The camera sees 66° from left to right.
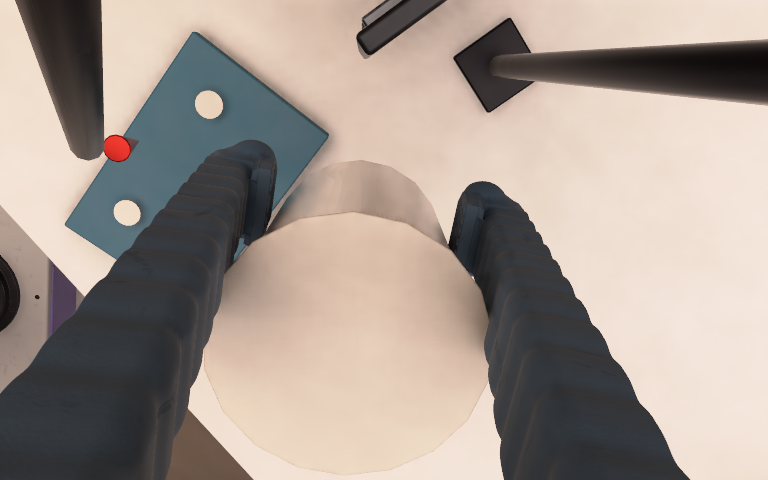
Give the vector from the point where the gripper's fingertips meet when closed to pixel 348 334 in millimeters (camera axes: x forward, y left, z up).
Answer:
(-105, 2, -47)

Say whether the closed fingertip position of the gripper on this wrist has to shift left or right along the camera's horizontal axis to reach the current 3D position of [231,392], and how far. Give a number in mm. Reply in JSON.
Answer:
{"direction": "left", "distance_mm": 43}

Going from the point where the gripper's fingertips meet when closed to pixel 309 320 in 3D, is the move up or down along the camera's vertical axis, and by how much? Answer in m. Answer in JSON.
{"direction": "down", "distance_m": 0.042}

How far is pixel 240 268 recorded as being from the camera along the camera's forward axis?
0.624ft

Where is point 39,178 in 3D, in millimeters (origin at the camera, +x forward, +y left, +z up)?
(452, 264, 47)

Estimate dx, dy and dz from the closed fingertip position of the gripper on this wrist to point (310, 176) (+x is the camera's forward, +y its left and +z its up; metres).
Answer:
(0.002, 0.028, 0.017)

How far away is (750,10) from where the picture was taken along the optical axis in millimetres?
436

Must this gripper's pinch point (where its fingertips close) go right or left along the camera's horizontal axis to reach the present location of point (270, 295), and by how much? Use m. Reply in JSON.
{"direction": "left", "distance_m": 0.027}

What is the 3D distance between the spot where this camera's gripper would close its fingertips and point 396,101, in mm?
170

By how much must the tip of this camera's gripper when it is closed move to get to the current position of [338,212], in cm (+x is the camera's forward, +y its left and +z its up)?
(-9.7, 0.6, -0.6)

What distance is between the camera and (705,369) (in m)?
0.522

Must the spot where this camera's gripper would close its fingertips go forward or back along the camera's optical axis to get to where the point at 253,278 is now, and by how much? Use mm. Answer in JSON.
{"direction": "back", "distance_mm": 111}

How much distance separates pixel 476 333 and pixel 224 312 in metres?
0.084

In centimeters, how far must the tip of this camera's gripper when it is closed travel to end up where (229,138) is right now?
18.1

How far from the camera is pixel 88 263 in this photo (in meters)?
0.473

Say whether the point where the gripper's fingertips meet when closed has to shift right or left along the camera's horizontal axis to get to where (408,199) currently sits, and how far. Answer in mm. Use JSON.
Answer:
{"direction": "right", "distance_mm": 21}

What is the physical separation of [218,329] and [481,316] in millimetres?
88

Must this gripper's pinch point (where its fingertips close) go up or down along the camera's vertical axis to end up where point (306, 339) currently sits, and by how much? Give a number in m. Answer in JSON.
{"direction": "down", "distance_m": 0.049}

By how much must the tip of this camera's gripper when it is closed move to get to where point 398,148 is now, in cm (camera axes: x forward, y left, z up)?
(15.3, -2.1, 5.5)

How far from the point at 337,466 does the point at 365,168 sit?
0.457ft
